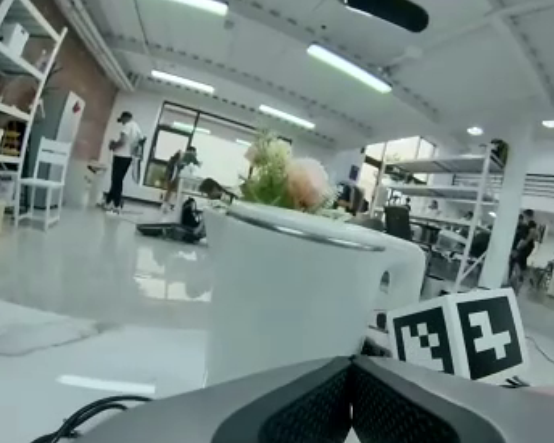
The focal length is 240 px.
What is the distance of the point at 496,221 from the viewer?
2.200 meters

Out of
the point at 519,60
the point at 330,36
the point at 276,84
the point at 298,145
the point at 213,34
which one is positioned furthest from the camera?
the point at 298,145

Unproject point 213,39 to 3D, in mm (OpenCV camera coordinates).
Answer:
(-1150, -2821, 3497)

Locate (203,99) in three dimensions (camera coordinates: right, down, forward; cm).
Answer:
(-184.1, -286.9, 569.6)

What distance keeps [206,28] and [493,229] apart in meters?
4.884

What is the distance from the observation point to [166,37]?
144.53 inches

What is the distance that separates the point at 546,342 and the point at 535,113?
2826 mm

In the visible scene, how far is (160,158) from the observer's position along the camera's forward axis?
237.72 inches

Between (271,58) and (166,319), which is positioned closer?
(166,319)

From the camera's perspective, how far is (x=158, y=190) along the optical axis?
6.197 meters

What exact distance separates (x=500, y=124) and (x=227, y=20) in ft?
13.233

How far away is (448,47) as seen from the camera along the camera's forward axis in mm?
1977

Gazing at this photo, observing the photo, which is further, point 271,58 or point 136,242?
point 271,58

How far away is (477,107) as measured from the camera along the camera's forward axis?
8.841 feet

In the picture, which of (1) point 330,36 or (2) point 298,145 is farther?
(2) point 298,145

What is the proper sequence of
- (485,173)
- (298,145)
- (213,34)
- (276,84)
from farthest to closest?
1. (298,145)
2. (276,84)
3. (213,34)
4. (485,173)

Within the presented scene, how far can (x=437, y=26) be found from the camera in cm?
179.5

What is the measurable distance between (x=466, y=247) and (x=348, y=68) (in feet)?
8.549

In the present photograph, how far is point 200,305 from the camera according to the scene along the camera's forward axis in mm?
1635

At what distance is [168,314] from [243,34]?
12.018ft

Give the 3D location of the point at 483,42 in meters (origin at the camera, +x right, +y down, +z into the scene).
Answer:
(1.991, -1.986, 1.629)

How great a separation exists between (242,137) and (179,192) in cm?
259.1

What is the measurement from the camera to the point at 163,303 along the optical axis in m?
1.559
